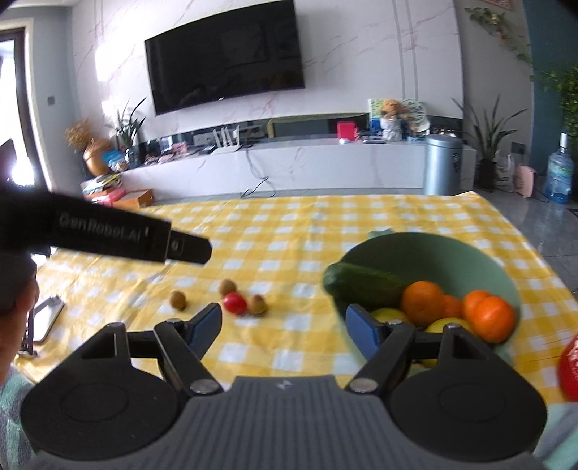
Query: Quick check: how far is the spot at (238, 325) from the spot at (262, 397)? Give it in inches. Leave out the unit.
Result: 11.1
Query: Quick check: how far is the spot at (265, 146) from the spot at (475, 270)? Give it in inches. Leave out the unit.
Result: 67.7
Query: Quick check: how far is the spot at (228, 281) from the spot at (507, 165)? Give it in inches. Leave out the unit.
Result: 84.3
